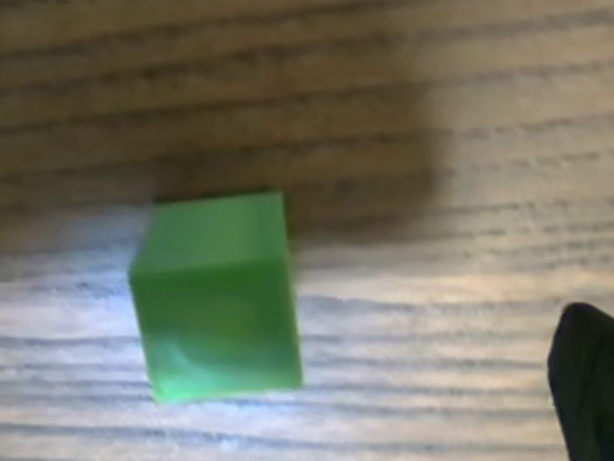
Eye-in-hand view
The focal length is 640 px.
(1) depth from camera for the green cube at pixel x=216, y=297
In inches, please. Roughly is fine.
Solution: In this image, the depth of the green cube at pixel x=216, y=297 is roughly 4 inches.
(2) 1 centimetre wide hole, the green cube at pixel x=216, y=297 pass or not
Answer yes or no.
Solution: no
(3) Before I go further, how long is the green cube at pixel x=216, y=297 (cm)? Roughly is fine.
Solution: Based on the photo, the length of the green cube at pixel x=216, y=297 is estimated at 4 centimetres.
